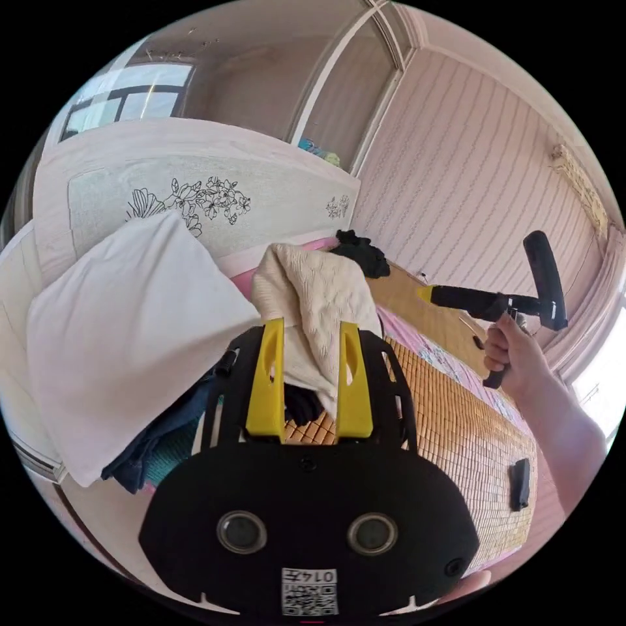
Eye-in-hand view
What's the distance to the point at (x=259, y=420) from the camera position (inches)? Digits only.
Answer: 2.5
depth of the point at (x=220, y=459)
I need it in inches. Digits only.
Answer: 1.7
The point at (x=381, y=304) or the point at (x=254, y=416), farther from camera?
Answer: point at (x=381, y=304)
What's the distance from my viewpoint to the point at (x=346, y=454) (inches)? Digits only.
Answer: 1.9
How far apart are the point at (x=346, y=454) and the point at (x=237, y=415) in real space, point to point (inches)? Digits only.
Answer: 1.7
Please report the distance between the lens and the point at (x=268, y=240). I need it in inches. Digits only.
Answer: 29.7
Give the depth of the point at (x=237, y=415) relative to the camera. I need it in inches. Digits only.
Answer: 2.5
